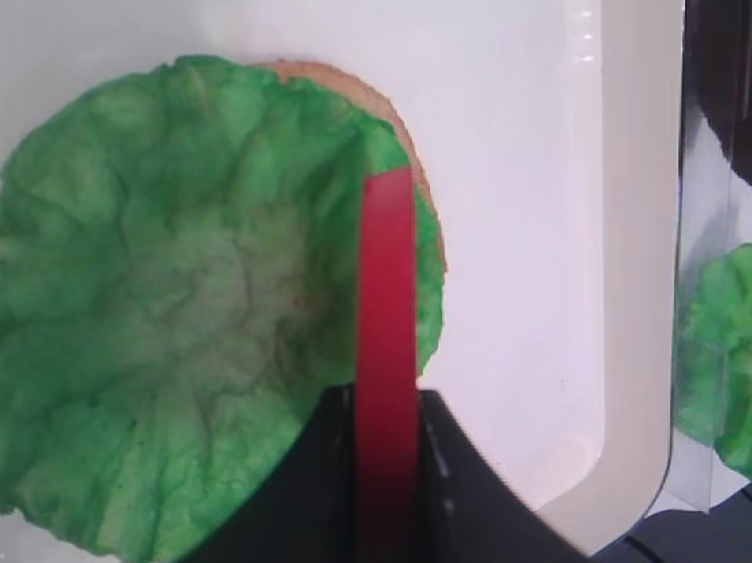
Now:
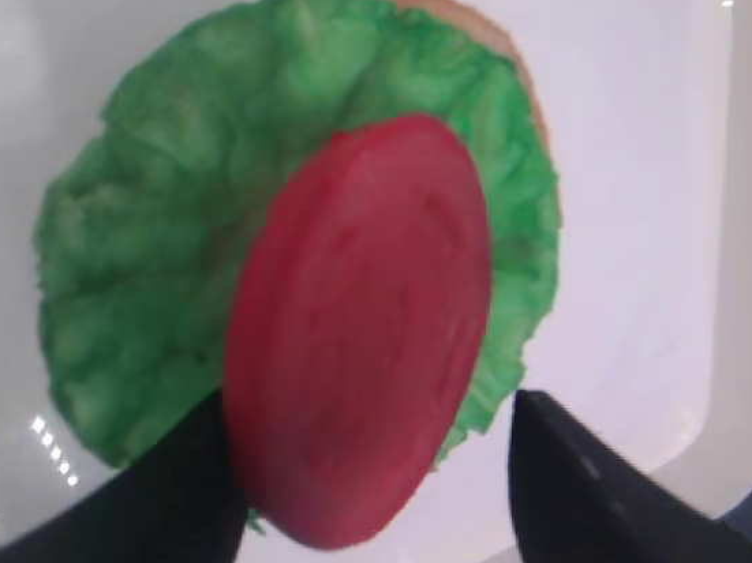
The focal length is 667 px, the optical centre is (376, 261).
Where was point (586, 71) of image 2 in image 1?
[465, 132]
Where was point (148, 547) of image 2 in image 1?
on the gripper
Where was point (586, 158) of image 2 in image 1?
[469, 209]
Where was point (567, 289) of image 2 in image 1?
[458, 329]
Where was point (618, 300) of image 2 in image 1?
[507, 338]
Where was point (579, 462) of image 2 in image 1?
on the gripper
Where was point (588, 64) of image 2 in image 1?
[467, 126]
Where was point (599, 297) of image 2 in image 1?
[489, 336]
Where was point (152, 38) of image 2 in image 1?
[51, 101]
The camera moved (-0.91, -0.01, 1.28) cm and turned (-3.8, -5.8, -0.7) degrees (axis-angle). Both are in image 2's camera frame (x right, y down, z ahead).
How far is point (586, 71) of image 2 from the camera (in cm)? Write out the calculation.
Same point in image 1: (465, 132)
Lens distortion: small
Corrected for the turn = (465, 132) rotated by (3.8, 5.8, 0.7) degrees = (539, 84)
Disparity in x = 539 - 586 = -47 px
Pixels from centre = 539 - 376 = 163 px
Depth = (focal length · move right - pixels from centre · move ahead) / disparity = (667 · (-0.91) - 163 · 1.28) / (-47) = (-606.97 - 208.64) / (-47) = -815.61 / (-47) = 17.4 cm
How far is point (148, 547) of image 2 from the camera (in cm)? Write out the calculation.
Same point in image 1: it moves with the camera, so can't triangulate
Depth ≈ 7.1 cm
